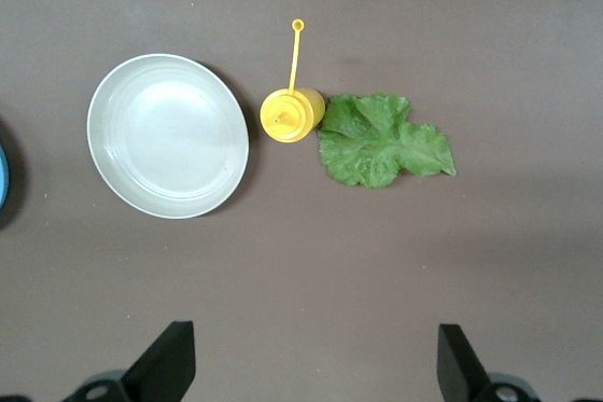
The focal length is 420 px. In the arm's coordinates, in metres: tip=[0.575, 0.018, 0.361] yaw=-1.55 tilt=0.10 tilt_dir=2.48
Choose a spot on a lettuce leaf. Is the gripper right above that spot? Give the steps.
Lettuce leaf: at (369, 141)
Spot straight below the gripper: (353, 174)
Gap right in the image ≈ 0.019 m
Gap up in the image ≈ 0.041 m
Image right, in the arm's axes = (cos(yaw), sin(yaw)) = (cos(-1.55), sin(-1.55)) = (0.021, -1.000)
Image up, in the arm's axes = (-sin(yaw), cos(yaw)) = (1.000, 0.021)
Move = gap right * image right + gap up * image up = 0.019 * (0.021, -1.000) + 0.041 * (1.000, 0.021) = (0.041, -0.018) m
New position = tip + move = (0.575, 0.018) + (0.041, -0.018) = (0.616, 0.000) m
Distance to move = sqrt(0.041^2 + (-0.018)^2) = 0.045 m
Lined up (within 0.02 m)? 0.045 >= 0.02, so no
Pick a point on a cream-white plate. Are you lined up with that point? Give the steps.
Cream-white plate: at (166, 126)
Spot straight below the gripper: (353, 174)
Gap right in the image ≈ -0.231 m
Gap up in the image ≈ 0.061 m
Image right, in the arm's axes = (cos(yaw), sin(yaw)) = (cos(-1.55), sin(-1.55)) = (0.021, -1.000)
Image up, in the arm's axes = (-sin(yaw), cos(yaw)) = (1.000, 0.021)
Move = gap right * image right + gap up * image up = -0.231 * (0.021, -1.000) + 0.061 * (1.000, 0.021) = (0.056, 0.232) m
New position = tip + move = (0.575, 0.018) + (0.056, 0.232) = (0.631, 0.250) m
Distance to move = sqrt(0.056^2 + 0.232^2) = 0.239 m
Lined up (within 0.02 m)? 0.239 >= 0.02, so no
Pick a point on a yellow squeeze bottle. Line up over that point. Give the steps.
Yellow squeeze bottle: at (293, 110)
Spot straight below the gripper: (353, 174)
Gap right in the image ≈ -0.045 m
Gap up in the image ≈ 0.082 m
Image right, in the arm's axes = (cos(yaw), sin(yaw)) = (cos(-1.55), sin(-1.55)) = (0.021, -1.000)
Image up, in the arm's axes = (-sin(yaw), cos(yaw)) = (1.000, 0.021)
Move = gap right * image right + gap up * image up = -0.045 * (0.021, -1.000) + 0.082 * (1.000, 0.021) = (0.081, 0.047) m
New position = tip + move = (0.575, 0.018) + (0.081, 0.047) = (0.656, 0.065) m
Distance to move = sqrt(0.081^2 + 0.047^2) = 0.094 m
Lined up already (within 0.02 m)? 0.094 >= 0.02, so no
